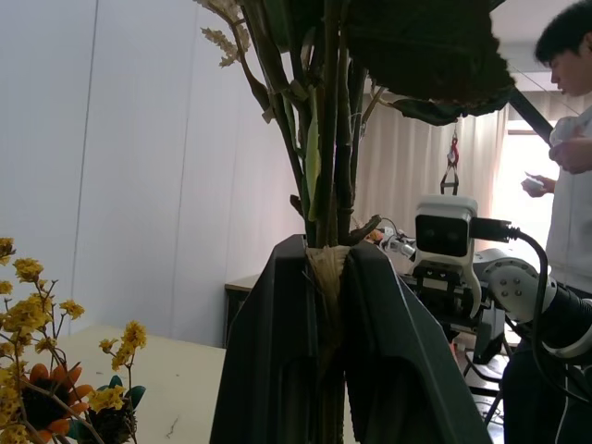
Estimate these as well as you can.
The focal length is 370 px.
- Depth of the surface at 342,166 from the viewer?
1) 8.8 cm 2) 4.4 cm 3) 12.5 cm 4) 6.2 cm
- 1)
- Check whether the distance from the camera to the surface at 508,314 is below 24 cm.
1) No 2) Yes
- 1)
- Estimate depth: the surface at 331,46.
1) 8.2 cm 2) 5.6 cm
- 1)
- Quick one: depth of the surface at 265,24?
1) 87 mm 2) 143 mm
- 1)
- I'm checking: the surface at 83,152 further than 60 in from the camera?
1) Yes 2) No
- 2)
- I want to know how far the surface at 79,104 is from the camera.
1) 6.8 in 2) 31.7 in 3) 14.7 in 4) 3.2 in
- 2)
